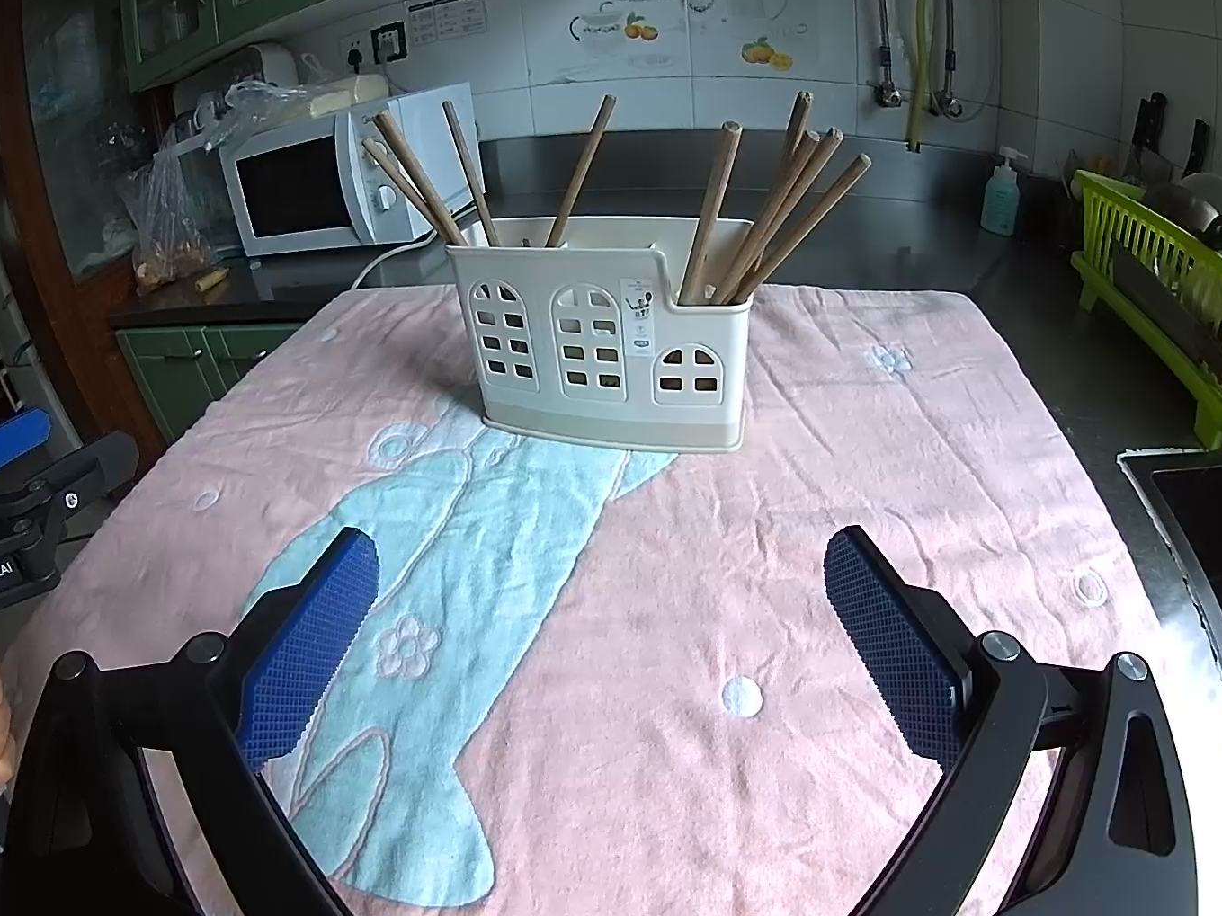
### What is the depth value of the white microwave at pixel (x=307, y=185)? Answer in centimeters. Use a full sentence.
In this image, the depth of the white microwave at pixel (x=307, y=185) is roughly 83.6 centimeters.

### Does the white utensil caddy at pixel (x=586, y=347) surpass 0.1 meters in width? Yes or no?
Yes

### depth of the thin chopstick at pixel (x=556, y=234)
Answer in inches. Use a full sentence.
The estimated depth of the thin chopstick at pixel (x=556, y=234) from the camera is 13.8 inches.

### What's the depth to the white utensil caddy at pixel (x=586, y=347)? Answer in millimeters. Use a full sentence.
The range from the camera to the white utensil caddy at pixel (x=586, y=347) is 348 millimeters.

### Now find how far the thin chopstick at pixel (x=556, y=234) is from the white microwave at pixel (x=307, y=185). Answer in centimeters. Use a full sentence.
From the white microwave at pixel (x=307, y=185) to the thin chopstick at pixel (x=556, y=234) it is 72.7 centimeters.

